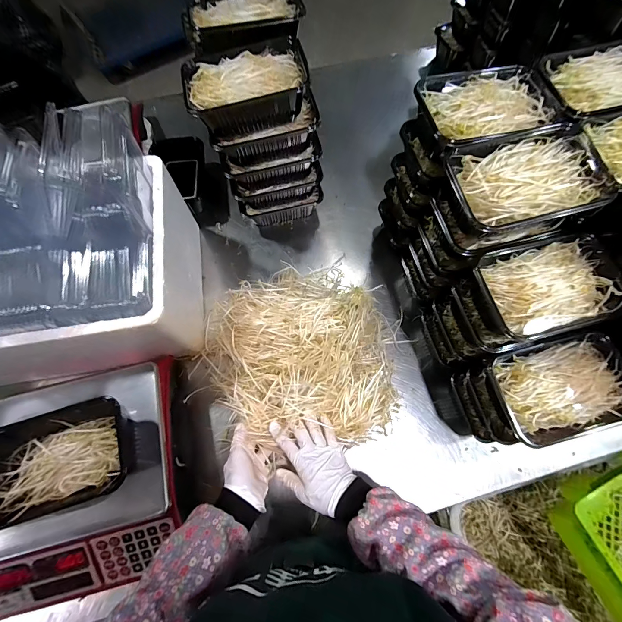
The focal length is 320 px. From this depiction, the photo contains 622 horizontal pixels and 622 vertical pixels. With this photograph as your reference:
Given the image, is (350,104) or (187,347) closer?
(187,347)

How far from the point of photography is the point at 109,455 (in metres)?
0.437

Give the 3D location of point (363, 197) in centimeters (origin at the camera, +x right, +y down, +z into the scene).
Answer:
(12.7, -27.5, 76.2)

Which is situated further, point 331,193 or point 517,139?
point 331,193

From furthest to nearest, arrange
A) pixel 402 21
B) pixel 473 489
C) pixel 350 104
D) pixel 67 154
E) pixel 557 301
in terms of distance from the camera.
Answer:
pixel 402 21, pixel 350 104, pixel 473 489, pixel 67 154, pixel 557 301

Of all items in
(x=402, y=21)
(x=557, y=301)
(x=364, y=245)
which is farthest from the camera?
(x=402, y=21)

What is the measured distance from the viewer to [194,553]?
37.2 centimetres

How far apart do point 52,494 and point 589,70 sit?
3.084 feet

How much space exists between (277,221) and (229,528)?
0.583 metres

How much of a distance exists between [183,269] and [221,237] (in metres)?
0.184

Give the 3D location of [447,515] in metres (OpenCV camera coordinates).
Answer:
(0.317, 0.476, 0.734)

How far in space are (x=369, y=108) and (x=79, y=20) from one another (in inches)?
86.65

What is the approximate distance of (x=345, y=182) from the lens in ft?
2.557

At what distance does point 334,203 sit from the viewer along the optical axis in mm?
746

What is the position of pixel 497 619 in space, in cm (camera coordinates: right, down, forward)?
(16.6, 27.5, 28.1)

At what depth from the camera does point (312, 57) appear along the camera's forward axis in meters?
2.051

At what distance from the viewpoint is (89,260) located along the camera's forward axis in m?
0.451

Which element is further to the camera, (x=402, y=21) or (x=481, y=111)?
(x=402, y=21)

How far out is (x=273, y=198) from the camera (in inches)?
25.39

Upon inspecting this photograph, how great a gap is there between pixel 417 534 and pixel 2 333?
592 millimetres

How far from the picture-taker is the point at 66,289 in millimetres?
429

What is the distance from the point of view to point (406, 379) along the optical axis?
0.611 meters

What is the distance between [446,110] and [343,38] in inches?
90.14
